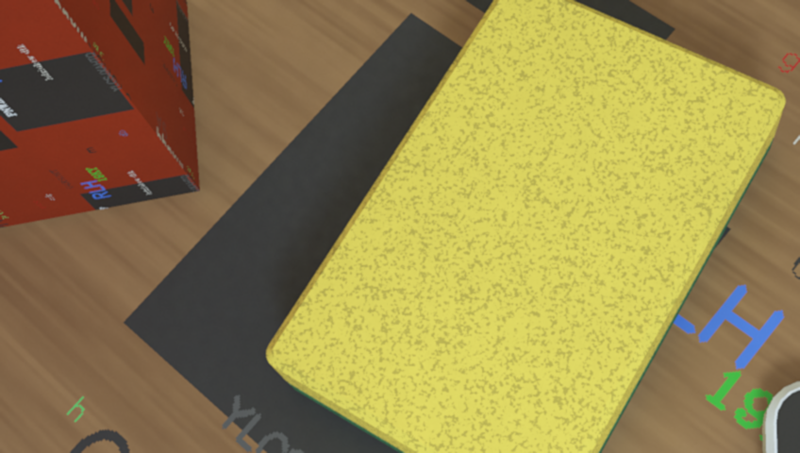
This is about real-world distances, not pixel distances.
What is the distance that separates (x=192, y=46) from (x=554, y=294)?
12.9 centimetres

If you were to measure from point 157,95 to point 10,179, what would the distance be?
0.042 meters

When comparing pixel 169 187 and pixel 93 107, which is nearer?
pixel 93 107

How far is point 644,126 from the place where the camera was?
0.263 meters

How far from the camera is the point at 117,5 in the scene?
258mm

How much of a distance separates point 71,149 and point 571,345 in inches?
4.85

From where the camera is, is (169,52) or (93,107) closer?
(93,107)

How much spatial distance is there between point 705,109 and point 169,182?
0.131 metres

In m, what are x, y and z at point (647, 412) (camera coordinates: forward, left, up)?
(0.263, -0.056, -0.042)

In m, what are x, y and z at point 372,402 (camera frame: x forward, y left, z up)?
(0.248, 0.006, -0.037)

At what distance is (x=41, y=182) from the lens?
0.935 ft

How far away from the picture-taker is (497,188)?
262 millimetres

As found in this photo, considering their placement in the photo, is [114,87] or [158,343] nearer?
[114,87]

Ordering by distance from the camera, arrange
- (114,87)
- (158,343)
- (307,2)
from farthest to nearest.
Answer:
(307,2), (158,343), (114,87)

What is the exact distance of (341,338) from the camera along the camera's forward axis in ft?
0.835

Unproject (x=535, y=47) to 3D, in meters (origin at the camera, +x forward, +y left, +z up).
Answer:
(0.274, -0.032, 0.042)

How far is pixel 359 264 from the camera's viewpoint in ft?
0.854

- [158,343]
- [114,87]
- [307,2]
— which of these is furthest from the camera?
[307,2]

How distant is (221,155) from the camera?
30.5cm

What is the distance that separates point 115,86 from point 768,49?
160mm

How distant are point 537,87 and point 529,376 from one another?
2.70 inches

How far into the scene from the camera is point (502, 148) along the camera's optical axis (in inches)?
10.46

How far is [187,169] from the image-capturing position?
292 mm
